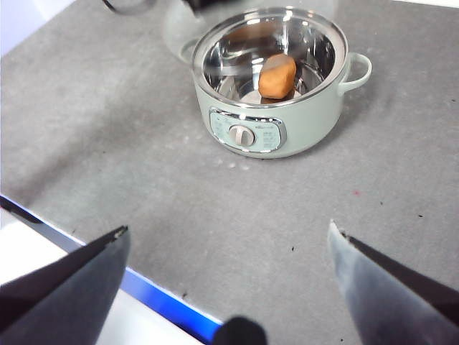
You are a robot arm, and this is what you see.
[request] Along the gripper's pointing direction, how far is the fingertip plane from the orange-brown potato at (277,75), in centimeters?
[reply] approximately 41.9 cm
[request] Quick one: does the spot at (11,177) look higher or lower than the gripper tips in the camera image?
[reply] higher
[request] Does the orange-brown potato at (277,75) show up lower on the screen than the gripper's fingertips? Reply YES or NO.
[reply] NO
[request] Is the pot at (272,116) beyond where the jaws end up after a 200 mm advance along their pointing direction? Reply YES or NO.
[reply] YES
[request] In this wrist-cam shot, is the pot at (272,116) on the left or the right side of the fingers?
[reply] right
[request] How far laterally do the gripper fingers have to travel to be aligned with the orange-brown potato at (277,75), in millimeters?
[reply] right 69 mm
